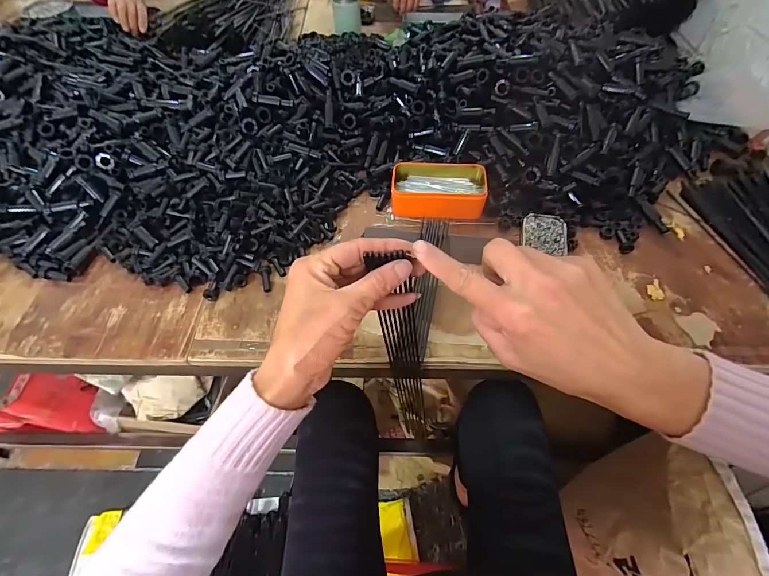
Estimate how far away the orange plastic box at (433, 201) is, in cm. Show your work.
Edges: (390, 188), (488, 191)
Real span ~ 15.5 cm
Span in pixels = sqrt((488 - 390)**2 + (191 - 188)**2) = 98 px
Focal length ~ 380 px
Distance from the camera = focal length * real span / span in pixels = 380 * 15.5 / 98 = 60.1 cm
